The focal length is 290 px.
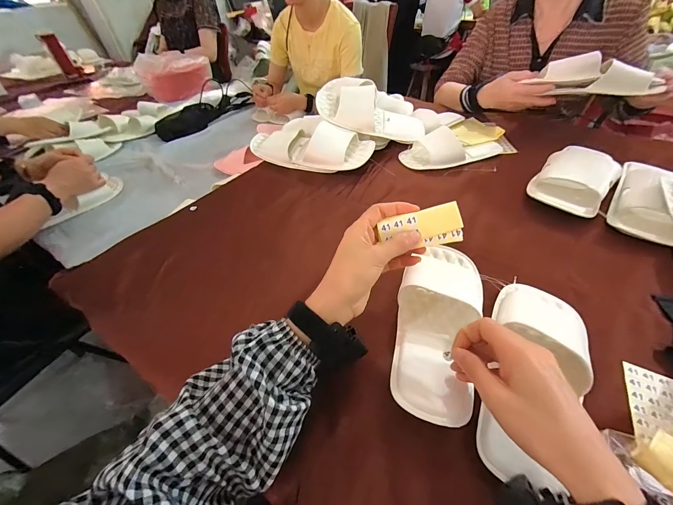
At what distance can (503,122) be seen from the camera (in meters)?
0.746

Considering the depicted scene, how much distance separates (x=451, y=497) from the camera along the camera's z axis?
24.6cm

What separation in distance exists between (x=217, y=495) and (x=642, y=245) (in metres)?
0.649

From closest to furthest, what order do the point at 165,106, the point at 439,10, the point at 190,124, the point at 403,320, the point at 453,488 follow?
the point at 453,488
the point at 403,320
the point at 190,124
the point at 165,106
the point at 439,10

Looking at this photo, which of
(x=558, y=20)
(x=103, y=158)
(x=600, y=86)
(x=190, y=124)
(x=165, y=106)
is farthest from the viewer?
(x=165, y=106)

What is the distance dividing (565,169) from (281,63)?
114.4 cm

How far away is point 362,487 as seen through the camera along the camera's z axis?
10.23 inches

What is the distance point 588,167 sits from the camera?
511mm

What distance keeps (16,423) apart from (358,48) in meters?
1.854

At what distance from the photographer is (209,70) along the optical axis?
137.6cm

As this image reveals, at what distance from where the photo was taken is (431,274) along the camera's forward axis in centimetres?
39.3

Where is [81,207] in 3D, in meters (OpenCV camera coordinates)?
(-0.638, -0.114, 0.721)

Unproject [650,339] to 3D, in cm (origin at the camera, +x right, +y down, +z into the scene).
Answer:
(36.8, 10.2, 33.8)

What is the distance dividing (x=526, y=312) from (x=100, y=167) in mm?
1130

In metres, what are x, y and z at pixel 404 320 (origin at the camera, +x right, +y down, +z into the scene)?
(0.087, 0.086, 0.365)

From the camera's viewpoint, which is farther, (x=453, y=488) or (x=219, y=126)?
(x=219, y=126)

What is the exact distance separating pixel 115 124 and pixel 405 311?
1.217 m

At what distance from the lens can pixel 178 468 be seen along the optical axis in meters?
0.232

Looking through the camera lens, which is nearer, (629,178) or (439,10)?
(629,178)

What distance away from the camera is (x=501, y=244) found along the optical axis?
18.02 inches

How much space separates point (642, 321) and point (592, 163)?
0.301m

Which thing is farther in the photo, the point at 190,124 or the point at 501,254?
the point at 190,124

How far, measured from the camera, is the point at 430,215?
1.007ft
